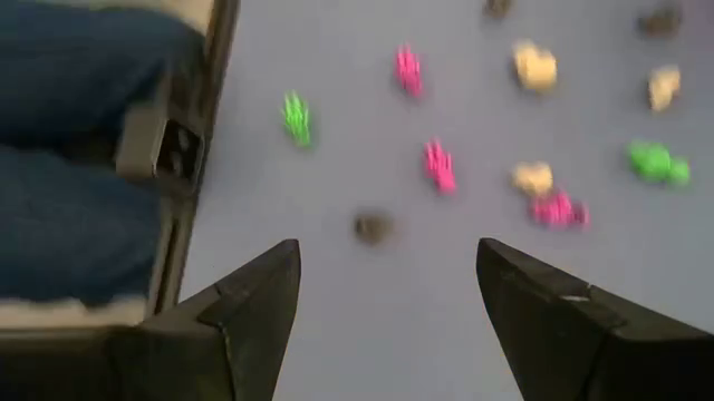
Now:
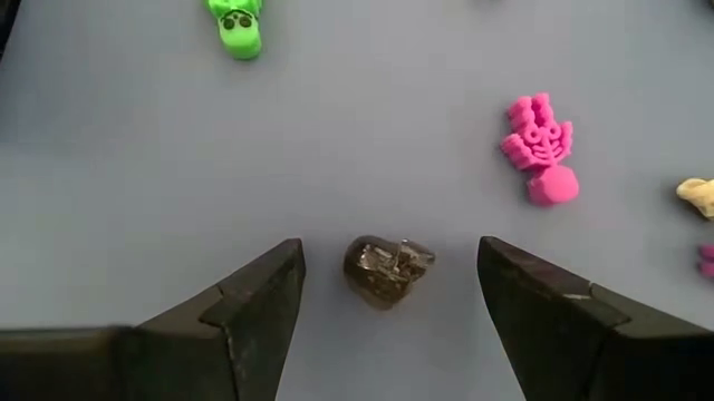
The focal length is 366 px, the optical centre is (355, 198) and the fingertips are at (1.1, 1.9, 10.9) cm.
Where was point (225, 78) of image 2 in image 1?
[297, 157]
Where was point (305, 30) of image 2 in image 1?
[330, 130]
